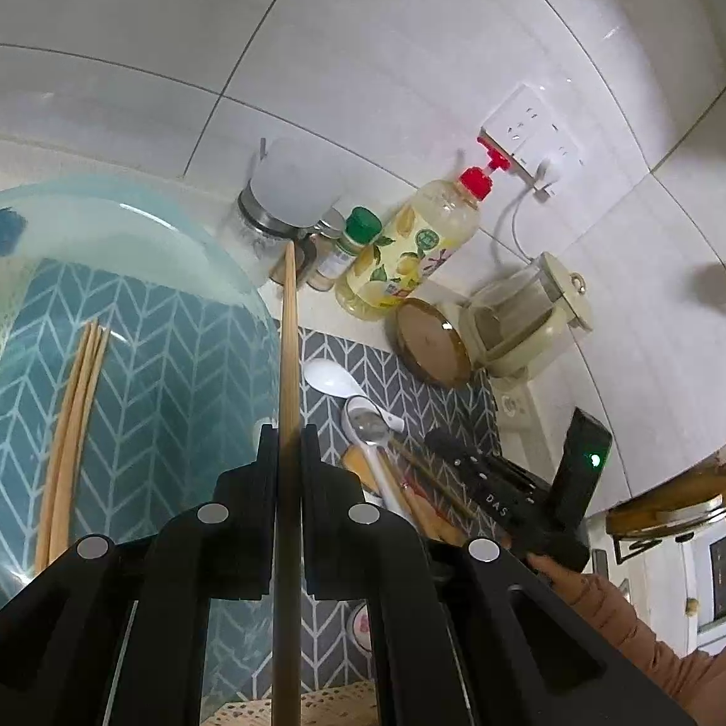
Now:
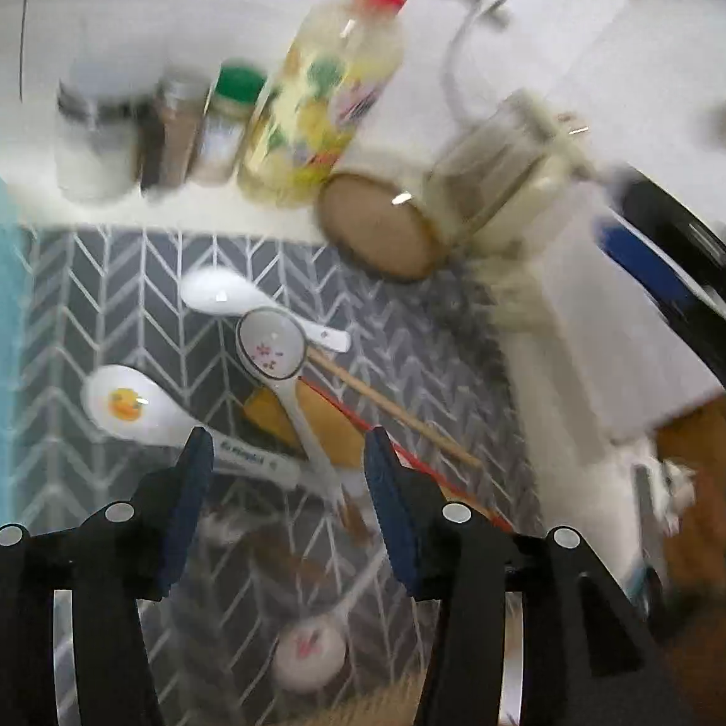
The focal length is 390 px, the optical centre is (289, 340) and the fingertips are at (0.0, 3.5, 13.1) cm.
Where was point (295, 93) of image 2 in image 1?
[402, 247]
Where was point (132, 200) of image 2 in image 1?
[266, 291]
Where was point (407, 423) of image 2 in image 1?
[435, 485]
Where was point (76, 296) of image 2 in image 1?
[233, 361]
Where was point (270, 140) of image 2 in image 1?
[373, 274]
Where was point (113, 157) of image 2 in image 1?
[268, 260]
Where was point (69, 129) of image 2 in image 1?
[244, 229]
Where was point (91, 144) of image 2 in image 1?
[256, 246]
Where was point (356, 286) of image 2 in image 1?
[409, 386]
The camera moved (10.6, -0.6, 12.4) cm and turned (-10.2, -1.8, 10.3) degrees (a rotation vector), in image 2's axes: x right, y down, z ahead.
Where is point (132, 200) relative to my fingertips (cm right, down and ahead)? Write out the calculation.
Same point in image 1: (266, 291)
Lens distortion: too large to triangulate
Depth ≈ 29.9 cm
Right of the camera ≈ -13.4 cm
Down from the camera ≈ -12.0 cm
From the fingertips = (right, down, depth) − fingertips = (-13.4, -12.0, 29.9) − (0.0, 3.5, 13.1) = (-13.4, -15.5, 16.8) cm
Is that point where the fingertips would close? no
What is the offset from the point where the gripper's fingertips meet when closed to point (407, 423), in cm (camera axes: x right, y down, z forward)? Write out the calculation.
Same point in image 1: (435, 485)
Lens distortion: too large to triangulate
Depth ≈ 29.4 cm
Right of the camera ≈ 9.4 cm
Down from the camera ≈ 6.6 cm
From the fingertips = (right, down, depth) − fingertips = (9.4, 6.6, 29.4) − (0.0, 3.5, 13.1) = (9.4, 3.1, 16.3) cm
Is that point where the fingertips would close? no
